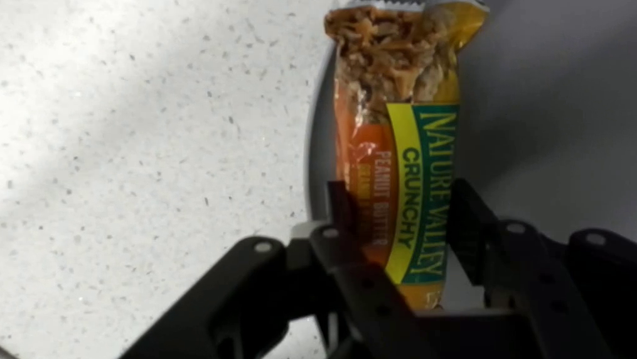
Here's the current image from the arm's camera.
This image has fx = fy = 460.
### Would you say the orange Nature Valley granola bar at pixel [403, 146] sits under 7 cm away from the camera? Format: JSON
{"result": false}

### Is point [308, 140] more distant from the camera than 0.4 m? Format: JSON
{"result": false}

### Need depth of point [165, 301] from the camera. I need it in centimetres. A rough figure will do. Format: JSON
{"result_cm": 23}

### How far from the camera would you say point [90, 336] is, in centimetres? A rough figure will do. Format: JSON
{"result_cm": 23}

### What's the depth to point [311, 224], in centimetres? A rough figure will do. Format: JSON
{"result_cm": 14}

